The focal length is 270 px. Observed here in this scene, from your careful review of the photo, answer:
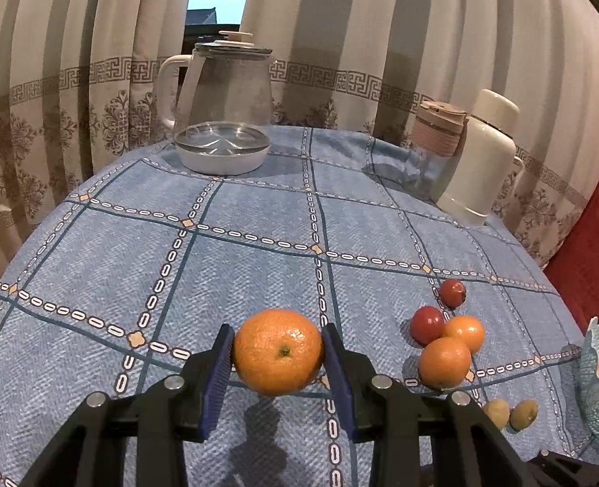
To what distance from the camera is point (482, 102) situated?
0.340 meters

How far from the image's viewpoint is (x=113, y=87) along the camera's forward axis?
0.363 meters

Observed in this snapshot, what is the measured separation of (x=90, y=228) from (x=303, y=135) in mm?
402

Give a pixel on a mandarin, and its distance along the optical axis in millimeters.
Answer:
[279,352], 99 millimeters

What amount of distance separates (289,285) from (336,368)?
0.428ft

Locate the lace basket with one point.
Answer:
[597, 393]

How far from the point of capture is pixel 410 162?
0.464m

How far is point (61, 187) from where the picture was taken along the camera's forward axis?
0.511 m

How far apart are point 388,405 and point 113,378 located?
14.7cm

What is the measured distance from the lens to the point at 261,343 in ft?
0.331

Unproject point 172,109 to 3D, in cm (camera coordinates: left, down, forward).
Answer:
(20.1, -22.2, 36.7)

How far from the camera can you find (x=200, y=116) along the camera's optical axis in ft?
1.216

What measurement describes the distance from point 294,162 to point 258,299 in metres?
0.301

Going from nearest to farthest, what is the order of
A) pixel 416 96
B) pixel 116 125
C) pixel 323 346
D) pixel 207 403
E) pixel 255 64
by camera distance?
1. pixel 207 403
2. pixel 323 346
3. pixel 255 64
4. pixel 116 125
5. pixel 416 96

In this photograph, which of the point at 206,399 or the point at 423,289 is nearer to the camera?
the point at 206,399

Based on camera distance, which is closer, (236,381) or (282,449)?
(282,449)

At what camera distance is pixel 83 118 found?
41.6 cm

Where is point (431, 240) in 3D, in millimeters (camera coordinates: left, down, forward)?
(-174, -6, 327)

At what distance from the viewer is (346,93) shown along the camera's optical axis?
18.56 inches
